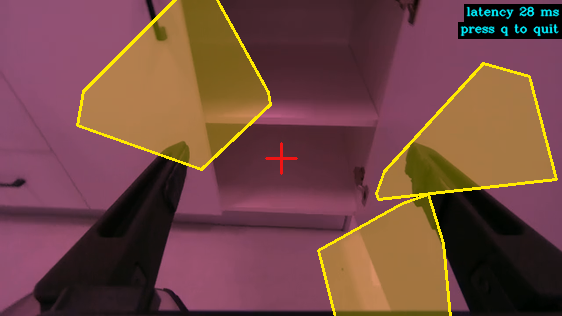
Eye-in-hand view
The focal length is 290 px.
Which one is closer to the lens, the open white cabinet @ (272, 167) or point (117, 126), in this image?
Point (117, 126)
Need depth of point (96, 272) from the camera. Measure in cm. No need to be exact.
7 centimetres
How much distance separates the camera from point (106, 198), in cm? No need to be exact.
78 centimetres
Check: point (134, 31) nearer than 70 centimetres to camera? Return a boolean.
True
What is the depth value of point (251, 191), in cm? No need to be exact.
82 centimetres
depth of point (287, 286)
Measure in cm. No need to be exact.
73 centimetres
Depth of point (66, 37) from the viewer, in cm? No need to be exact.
50 centimetres
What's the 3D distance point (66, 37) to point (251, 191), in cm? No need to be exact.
53 centimetres
